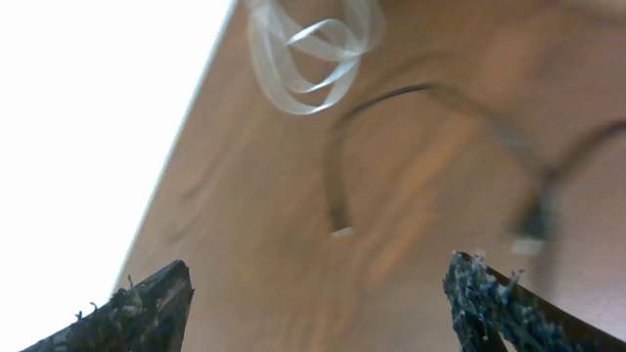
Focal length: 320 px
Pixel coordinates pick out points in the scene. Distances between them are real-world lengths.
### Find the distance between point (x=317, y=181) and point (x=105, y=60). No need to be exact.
roughly 27 cm

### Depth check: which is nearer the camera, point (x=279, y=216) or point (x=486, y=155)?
Point (x=486, y=155) sits closer.

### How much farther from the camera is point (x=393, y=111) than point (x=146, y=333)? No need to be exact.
21 cm more distance.

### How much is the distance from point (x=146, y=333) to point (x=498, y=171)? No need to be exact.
Somewhere around 25 cm.

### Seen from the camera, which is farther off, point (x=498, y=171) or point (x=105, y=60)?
Point (x=105, y=60) is deeper.

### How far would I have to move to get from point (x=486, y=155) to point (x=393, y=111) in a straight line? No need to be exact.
Looks like 9 cm.

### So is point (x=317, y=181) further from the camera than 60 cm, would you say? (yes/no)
no

